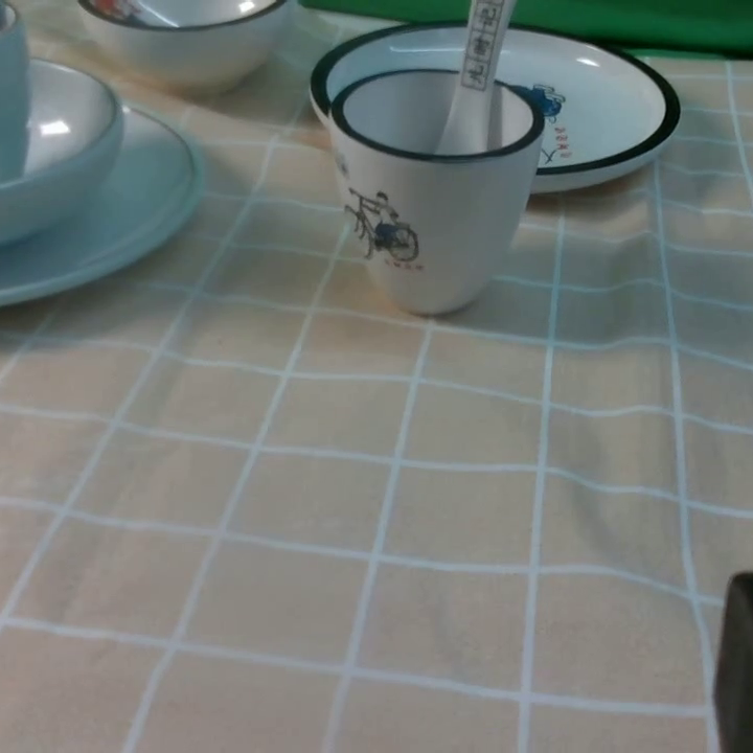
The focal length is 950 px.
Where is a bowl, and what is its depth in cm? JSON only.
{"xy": [188, 43], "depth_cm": 46.1}
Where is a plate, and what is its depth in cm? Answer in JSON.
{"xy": [607, 100], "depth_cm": 51.7}
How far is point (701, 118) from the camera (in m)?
0.530
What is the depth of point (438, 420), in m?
0.332
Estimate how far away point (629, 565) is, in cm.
28.9
